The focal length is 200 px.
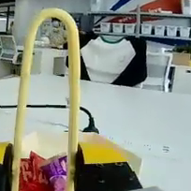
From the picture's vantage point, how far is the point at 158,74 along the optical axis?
2262 millimetres

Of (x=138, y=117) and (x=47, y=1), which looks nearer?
(x=138, y=117)

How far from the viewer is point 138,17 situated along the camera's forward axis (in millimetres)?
4418

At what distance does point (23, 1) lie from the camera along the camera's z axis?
5.094 meters

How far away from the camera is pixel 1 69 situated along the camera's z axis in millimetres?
3718

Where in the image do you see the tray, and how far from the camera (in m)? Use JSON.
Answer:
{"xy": [134, 160], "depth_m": 0.292}

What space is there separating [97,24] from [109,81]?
14.047 ft

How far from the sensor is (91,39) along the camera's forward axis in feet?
3.686

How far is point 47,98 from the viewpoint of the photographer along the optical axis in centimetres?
65.8

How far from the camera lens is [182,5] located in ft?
13.210

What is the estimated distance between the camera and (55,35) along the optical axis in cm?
425.4

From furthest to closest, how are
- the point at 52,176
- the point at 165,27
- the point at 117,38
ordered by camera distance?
the point at 165,27, the point at 117,38, the point at 52,176

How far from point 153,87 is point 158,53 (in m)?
0.388

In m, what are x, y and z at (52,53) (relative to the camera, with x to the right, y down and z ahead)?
(-0.798, -0.767, 3.508)

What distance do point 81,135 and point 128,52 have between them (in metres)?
0.790

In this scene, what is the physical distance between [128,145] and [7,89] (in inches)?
20.48

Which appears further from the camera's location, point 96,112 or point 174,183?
point 96,112

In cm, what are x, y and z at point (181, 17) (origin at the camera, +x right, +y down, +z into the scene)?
(216.3, -170.1, 417.1)
